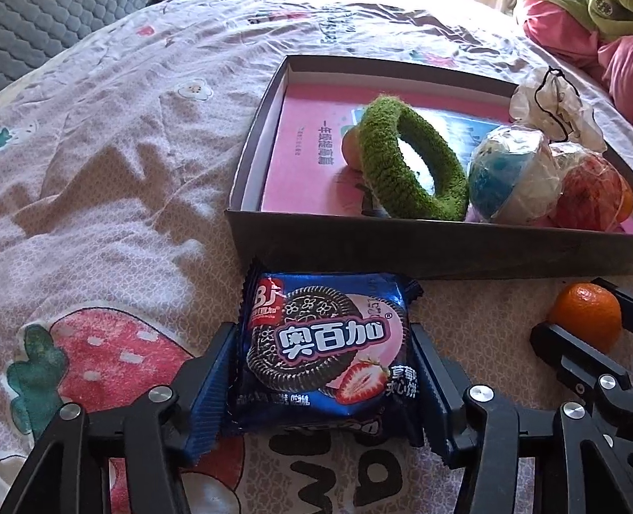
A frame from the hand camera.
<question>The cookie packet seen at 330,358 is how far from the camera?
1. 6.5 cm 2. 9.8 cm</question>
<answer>2</answer>
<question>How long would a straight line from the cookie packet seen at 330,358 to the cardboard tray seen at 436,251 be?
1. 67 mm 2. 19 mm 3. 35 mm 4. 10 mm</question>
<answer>1</answer>
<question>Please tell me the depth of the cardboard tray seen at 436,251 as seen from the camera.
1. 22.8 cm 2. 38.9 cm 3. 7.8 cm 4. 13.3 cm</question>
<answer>4</answer>
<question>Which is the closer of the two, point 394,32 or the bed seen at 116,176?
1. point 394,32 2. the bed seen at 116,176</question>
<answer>2</answer>
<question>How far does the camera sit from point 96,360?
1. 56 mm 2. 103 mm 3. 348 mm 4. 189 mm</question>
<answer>2</answer>
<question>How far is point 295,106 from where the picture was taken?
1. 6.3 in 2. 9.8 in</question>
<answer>2</answer>
